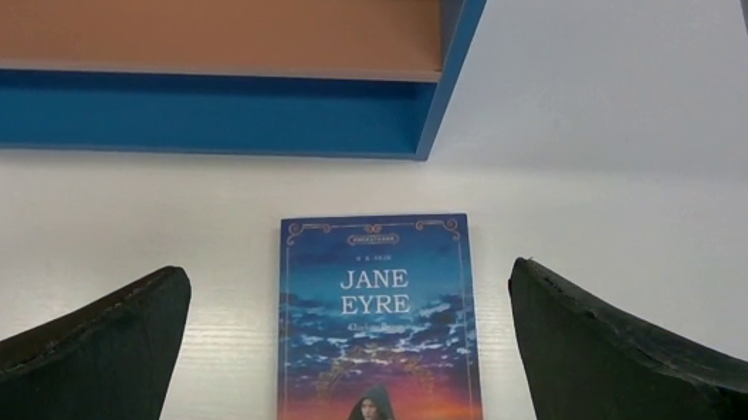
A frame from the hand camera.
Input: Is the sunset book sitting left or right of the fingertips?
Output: Right.
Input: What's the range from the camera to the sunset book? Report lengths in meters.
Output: 0.391 m.
